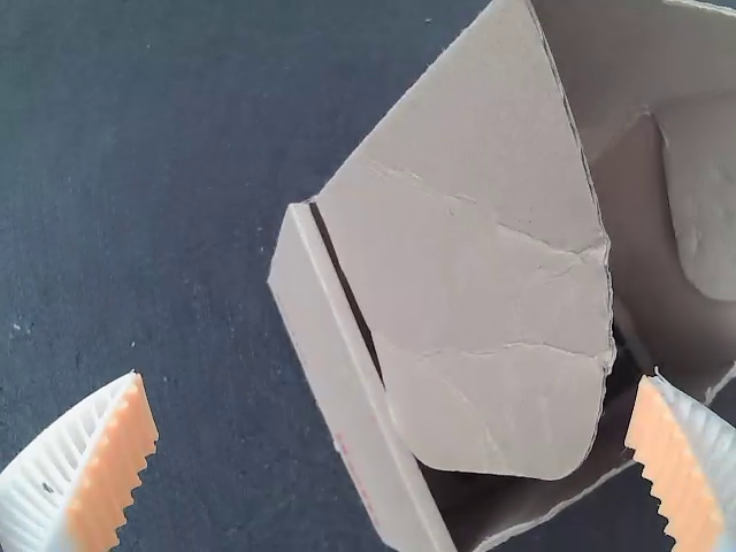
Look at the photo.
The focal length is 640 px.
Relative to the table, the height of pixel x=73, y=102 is 0.0 centimeters.
